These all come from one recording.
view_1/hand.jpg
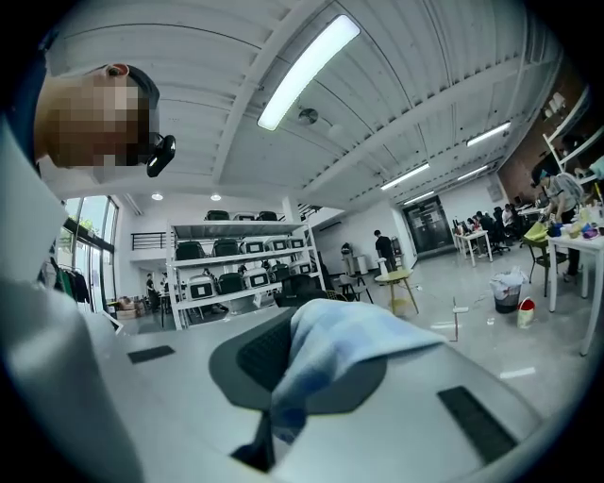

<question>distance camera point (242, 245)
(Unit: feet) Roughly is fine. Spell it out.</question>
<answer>Six feet.</answer>
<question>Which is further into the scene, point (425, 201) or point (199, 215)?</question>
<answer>Point (199, 215).</answer>
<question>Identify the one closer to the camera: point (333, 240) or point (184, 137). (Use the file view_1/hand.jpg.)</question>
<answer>Point (184, 137).</answer>
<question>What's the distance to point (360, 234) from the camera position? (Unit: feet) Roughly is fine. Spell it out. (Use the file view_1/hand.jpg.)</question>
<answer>Seventeen feet.</answer>
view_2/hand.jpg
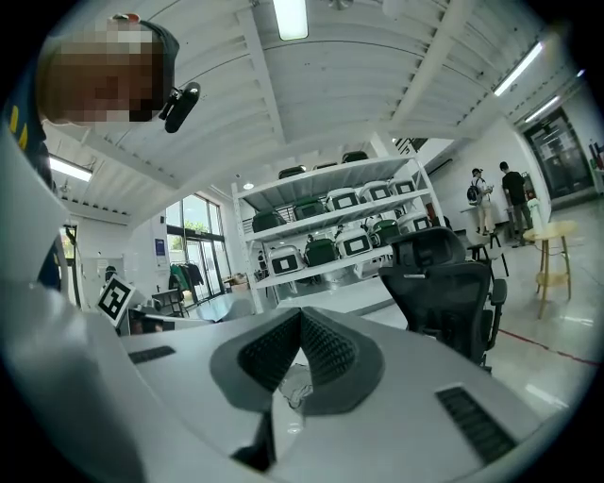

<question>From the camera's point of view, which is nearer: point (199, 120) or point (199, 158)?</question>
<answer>Point (199, 120).</answer>
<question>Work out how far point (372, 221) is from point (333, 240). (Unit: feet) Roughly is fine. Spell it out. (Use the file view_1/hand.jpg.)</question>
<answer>Six feet.</answer>
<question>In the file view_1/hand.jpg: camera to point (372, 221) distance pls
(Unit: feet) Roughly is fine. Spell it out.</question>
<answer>Sixteen feet.</answer>
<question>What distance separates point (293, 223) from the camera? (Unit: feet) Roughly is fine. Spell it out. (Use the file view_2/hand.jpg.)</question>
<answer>Four feet.</answer>
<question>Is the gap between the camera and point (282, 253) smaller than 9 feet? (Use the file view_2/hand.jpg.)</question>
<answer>Yes.</answer>
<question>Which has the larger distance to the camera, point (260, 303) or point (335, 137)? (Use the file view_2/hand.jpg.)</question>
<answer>Point (335, 137).</answer>
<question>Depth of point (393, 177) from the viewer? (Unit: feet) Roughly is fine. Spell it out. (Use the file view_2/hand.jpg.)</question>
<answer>Six feet.</answer>
